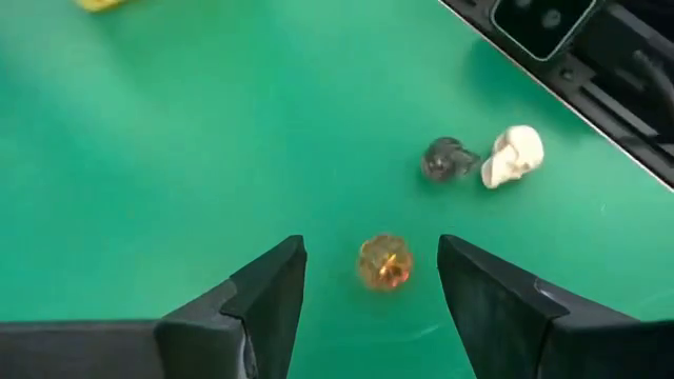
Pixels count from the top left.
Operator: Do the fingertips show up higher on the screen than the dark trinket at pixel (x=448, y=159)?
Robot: Nope.
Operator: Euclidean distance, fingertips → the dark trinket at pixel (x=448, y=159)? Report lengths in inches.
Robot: The gap is 3.0 in.
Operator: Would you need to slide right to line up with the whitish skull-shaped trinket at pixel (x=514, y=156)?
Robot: Yep.
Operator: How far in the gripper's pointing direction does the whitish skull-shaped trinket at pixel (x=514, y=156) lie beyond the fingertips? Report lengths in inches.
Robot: 2.3 in more.
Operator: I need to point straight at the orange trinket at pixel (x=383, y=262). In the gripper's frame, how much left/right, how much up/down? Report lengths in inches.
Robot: Shift 0.3 in to the right and 0.8 in down.
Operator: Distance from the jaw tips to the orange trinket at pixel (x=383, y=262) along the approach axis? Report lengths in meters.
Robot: I'd say 0.028 m.
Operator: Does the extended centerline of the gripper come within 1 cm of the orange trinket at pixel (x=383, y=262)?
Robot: Nope.
